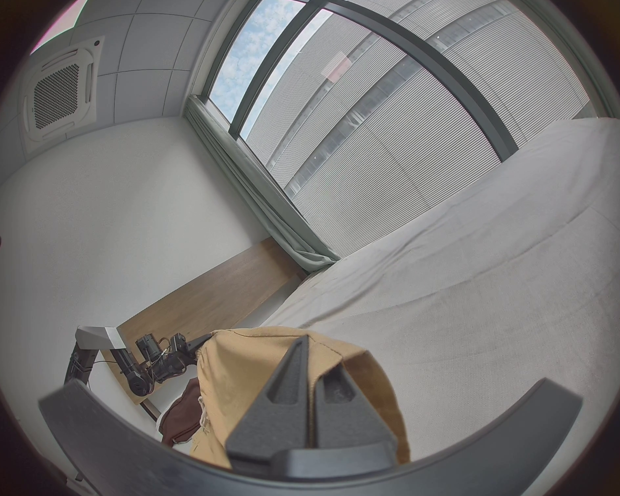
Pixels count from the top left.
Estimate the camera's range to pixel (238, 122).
I'd say 135 centimeters.
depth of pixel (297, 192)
Somewhere near 129 centimeters.
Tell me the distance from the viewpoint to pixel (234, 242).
I'd estimate 129 centimeters.
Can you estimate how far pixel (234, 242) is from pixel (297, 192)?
It comes to 63 centimeters.
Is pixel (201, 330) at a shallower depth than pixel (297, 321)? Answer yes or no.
no
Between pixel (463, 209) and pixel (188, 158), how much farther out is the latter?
My estimate is 88 centimeters.
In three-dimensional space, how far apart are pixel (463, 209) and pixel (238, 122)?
approx 188 centimeters
